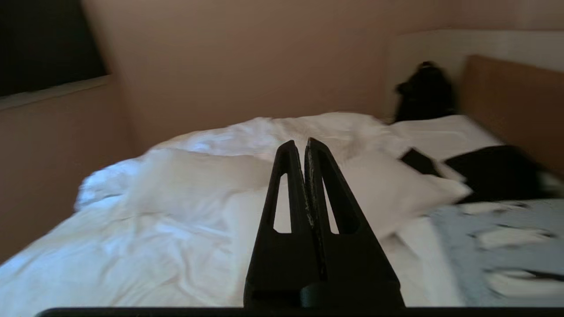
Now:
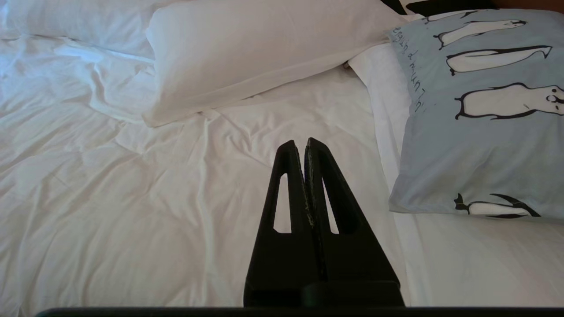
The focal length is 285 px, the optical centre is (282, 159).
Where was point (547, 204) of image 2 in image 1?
out of view
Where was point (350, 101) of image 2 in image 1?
[403, 276]
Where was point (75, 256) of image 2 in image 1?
out of view
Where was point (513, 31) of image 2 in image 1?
[542, 248]
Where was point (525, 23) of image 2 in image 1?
[552, 235]
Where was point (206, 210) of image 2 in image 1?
out of view
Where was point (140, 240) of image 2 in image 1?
out of view
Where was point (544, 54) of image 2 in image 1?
out of view
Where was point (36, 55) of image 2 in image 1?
[142, 234]
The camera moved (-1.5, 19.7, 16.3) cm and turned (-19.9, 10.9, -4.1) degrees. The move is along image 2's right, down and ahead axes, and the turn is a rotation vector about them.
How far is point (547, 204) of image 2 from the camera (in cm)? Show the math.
Match in image 1: out of view, so can't triangulate
Depth by eye: about 30.8 cm
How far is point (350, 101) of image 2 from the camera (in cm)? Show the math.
Match in image 1: (403, 276)
Lens distortion: small
Without the rotation = (403, 276) rotated by (19.9, -10.9, 4.1) degrees = (332, 173)
Shift in y = 173 - 101 = 72 px
Pixels from centre = 173 - 159 = 14 px
Depth = (focal length * move down - pixels from centre * move ahead) / shift = (285 * 19.7 - 14 * 16.3) / 72 = (5614.5 - 228.2) / 72 = 5386.3 / 72 = 74.8 cm
